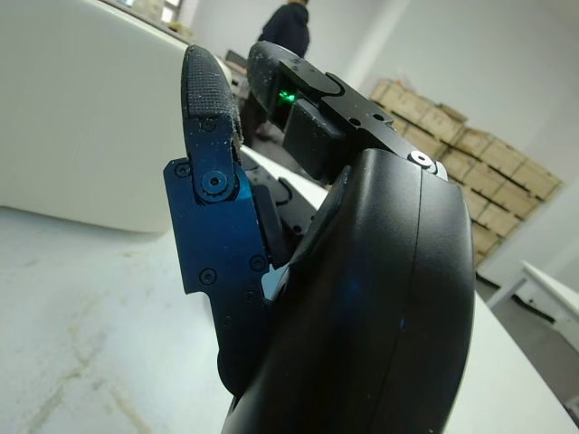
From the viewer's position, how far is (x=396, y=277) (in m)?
0.058

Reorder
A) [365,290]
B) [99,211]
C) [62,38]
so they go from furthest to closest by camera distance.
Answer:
[99,211] > [62,38] > [365,290]

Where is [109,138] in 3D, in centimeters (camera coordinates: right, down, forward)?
(-12.2, -5.3, 19.2)

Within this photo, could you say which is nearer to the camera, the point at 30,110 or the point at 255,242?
the point at 255,242

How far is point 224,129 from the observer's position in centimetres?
7.6

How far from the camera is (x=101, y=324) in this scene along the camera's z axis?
0.545 feet

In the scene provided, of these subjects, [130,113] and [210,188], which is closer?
[210,188]

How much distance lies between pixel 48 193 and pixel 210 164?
0.199m

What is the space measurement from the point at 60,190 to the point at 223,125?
0.194 metres

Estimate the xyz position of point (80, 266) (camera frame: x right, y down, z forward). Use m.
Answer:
(-0.140, 0.037, 0.189)

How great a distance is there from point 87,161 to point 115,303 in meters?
0.103

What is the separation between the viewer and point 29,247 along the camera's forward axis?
0.594ft

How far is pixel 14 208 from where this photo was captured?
20.2 centimetres

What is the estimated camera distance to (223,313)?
7.3cm

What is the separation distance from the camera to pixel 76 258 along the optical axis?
0.630ft

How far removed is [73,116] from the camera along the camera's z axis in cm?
17.7

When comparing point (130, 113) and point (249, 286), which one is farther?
point (130, 113)

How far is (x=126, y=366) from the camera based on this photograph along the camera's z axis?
15.5 centimetres

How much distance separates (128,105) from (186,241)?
0.508ft

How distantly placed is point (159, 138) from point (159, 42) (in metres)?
0.063

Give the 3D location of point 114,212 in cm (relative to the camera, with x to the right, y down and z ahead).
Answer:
(-13.6, -0.1, 22.1)

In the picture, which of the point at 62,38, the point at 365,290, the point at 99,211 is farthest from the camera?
the point at 99,211

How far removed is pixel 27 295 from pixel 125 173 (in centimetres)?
9.9
